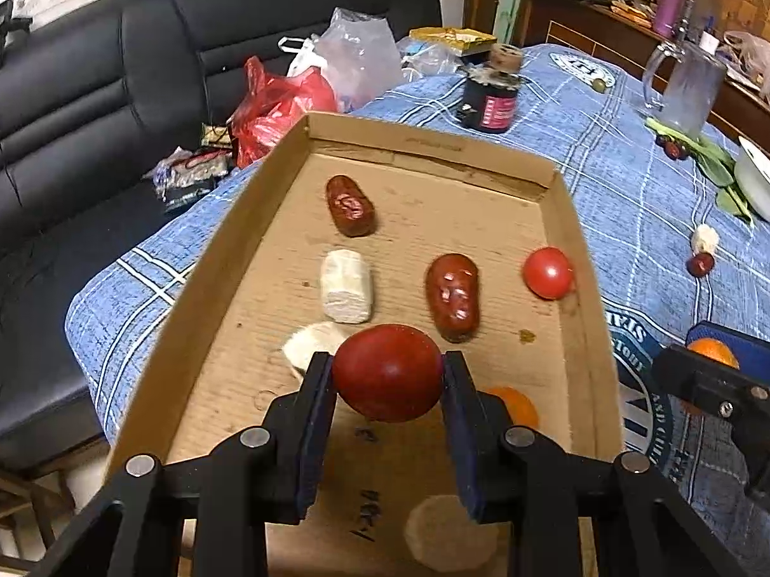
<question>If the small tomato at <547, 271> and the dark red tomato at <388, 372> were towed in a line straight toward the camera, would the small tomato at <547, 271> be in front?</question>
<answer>no</answer>
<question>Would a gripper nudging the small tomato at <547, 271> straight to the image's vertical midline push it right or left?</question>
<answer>left</answer>
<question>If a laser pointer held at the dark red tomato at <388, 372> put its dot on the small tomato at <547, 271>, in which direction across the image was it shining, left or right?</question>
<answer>right</answer>
